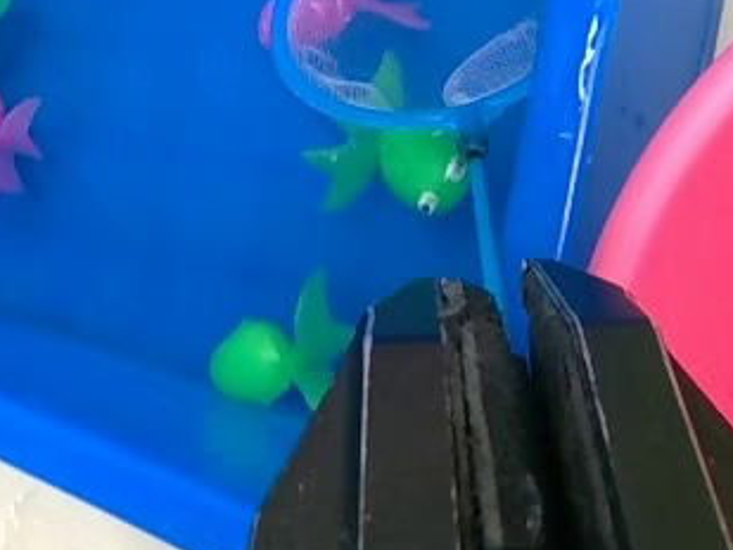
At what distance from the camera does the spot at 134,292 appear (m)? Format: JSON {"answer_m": 0.239}
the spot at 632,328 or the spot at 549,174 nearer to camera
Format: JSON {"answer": "spot at 632,328"}
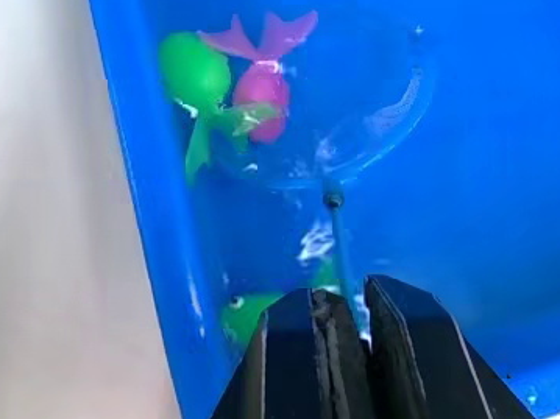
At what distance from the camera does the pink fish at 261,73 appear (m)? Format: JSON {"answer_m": 0.180}
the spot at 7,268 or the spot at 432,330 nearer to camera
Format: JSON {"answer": "spot at 432,330"}
